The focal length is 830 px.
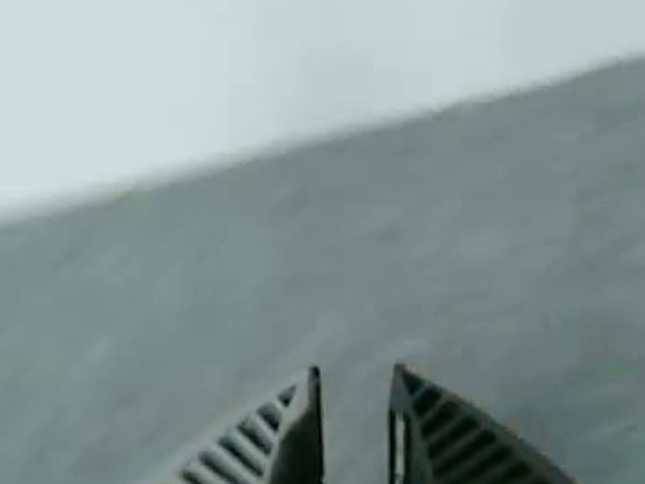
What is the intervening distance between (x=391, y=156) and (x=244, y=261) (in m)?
0.114

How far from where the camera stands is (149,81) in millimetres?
459

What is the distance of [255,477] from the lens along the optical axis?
0.102 meters

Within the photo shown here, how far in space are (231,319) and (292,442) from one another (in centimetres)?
33.5

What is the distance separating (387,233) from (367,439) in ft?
0.433

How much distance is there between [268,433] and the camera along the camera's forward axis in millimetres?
111

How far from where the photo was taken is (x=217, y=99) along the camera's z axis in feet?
1.555

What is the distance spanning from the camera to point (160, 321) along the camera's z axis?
0.449 meters

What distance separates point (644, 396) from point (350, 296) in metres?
0.157

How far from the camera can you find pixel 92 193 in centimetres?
51.2

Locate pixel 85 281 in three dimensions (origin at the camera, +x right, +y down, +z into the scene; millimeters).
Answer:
(-131, 22, 475)

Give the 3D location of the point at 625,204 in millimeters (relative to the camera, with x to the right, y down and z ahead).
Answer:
(174, -22, 461)

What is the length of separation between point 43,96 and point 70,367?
143 millimetres

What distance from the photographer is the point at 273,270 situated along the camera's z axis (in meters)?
0.463

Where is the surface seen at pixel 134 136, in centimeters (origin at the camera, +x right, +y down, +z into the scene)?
(-10.6, -5.9, 48.1)

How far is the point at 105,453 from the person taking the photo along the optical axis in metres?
0.397

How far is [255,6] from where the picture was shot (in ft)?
1.438

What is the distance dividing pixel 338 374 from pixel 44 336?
0.524ft
